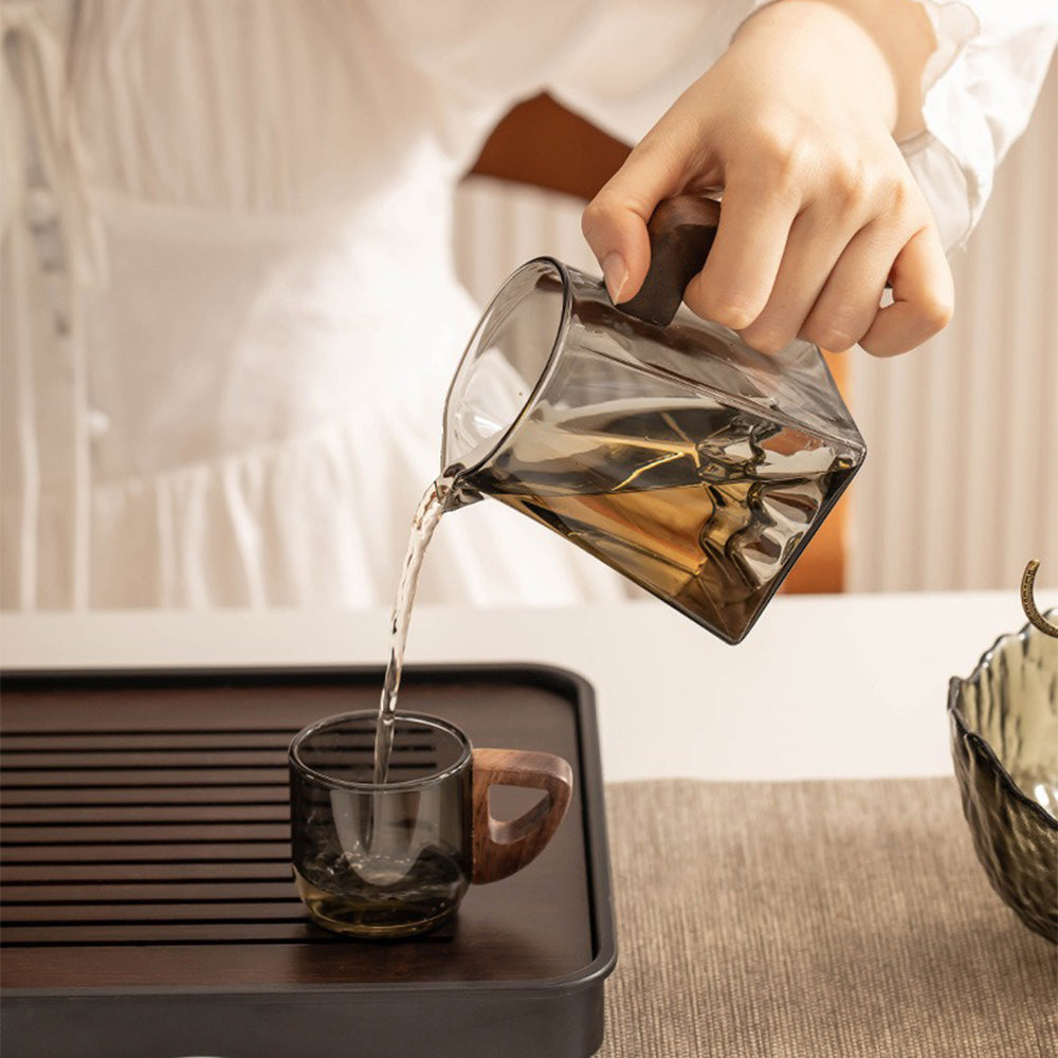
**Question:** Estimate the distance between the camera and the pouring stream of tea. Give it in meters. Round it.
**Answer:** 0.72

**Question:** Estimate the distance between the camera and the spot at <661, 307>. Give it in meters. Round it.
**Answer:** 0.68

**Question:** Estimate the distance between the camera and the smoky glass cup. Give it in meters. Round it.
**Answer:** 0.69

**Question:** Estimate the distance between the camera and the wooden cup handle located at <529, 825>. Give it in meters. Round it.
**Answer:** 0.73

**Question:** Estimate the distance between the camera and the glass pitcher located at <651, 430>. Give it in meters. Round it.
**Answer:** 0.67

